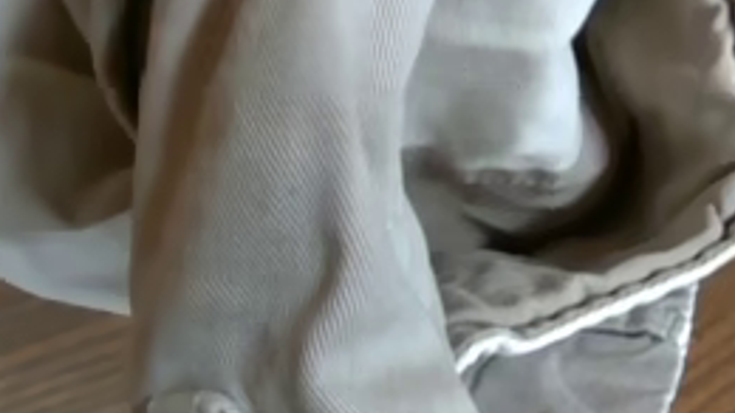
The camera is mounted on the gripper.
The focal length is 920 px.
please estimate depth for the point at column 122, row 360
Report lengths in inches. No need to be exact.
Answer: Approximately 9 in.
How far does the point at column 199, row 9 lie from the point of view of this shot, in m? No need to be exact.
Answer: It's roughly 0.11 m from the lens.
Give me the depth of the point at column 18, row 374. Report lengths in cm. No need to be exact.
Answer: Depth: 22 cm.
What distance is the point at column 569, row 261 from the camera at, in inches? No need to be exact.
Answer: Roughly 7 in from the viewpoint.
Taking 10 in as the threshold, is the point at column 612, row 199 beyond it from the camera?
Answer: No.
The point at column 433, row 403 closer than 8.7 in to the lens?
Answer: Yes.
